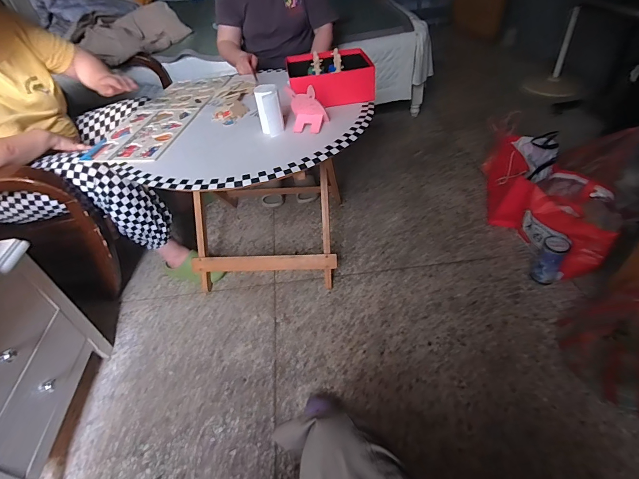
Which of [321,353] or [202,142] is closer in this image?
[202,142]

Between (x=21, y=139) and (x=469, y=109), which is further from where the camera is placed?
(x=469, y=109)

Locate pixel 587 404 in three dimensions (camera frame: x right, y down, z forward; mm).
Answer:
(702, 429, 926)

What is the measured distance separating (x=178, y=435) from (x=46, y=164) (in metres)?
0.852

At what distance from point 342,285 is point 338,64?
73.1 cm

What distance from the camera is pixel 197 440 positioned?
3.148 feet

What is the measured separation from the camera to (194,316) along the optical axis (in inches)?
48.60

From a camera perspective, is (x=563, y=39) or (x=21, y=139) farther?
(x=563, y=39)

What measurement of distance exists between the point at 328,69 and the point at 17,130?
93.6 cm

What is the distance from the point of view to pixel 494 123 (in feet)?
5.598

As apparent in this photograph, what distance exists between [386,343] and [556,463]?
1.581 feet

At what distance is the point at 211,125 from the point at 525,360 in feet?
3.673

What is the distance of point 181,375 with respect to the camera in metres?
1.088

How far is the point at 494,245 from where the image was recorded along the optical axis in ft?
4.298

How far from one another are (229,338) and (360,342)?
42.2cm

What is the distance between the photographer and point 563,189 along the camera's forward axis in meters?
1.317

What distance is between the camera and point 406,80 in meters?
1.858

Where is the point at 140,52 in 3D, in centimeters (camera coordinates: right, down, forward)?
(-88.8, -93.3, 172.4)

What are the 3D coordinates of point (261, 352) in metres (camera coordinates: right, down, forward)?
(-0.177, 0.349, 1.119)

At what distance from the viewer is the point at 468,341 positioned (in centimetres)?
107.4

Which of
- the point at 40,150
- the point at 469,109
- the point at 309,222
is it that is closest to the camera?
the point at 40,150

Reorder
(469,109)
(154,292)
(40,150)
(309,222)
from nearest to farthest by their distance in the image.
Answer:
(40,150) < (154,292) < (309,222) < (469,109)

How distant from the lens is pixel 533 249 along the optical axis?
1.273 metres
